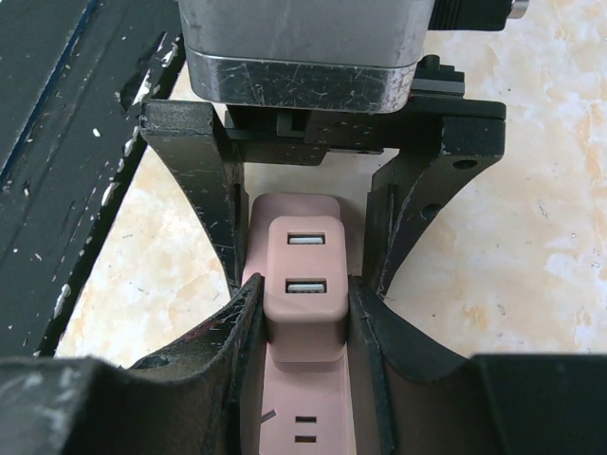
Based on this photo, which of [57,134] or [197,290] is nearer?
[197,290]

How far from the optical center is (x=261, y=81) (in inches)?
3.03

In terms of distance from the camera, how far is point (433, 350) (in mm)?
79

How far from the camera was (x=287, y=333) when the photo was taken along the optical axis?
0.306ft

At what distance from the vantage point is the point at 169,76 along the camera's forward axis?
256mm

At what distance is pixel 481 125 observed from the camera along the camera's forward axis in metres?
0.122

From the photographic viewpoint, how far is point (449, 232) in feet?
0.738

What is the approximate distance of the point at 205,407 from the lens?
0.104ft

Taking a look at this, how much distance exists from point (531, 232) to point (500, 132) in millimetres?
125

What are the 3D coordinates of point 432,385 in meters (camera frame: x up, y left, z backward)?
(-0.013, -0.010, -0.032)

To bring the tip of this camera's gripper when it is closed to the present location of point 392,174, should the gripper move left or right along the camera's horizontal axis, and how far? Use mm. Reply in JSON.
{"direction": "right", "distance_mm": 34}

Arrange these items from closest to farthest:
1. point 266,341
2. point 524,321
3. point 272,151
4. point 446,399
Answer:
point 446,399, point 266,341, point 272,151, point 524,321

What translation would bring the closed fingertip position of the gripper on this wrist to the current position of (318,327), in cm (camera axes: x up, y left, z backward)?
(-0.2, 0.0, 5.2)

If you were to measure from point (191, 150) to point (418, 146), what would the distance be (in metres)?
0.075

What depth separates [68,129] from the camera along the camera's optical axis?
0.250m

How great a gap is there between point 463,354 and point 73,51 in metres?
0.291

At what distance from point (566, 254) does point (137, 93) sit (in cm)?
26.7

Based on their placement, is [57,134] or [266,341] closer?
[266,341]

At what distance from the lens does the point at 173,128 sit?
0.119 meters

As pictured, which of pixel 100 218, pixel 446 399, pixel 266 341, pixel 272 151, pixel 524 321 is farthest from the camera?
pixel 100 218

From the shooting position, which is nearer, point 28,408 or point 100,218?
point 28,408

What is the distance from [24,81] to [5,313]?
0.138 meters

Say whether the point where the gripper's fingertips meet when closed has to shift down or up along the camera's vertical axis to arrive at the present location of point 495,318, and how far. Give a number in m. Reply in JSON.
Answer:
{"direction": "down", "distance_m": 0.027}

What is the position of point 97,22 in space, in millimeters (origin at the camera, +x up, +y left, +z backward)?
(129, 130, -263)

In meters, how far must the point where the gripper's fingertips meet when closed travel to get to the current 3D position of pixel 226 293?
0.090

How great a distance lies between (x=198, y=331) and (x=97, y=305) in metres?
0.164

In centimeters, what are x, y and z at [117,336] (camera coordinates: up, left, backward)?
(-5.9, 10.0, -22.4)
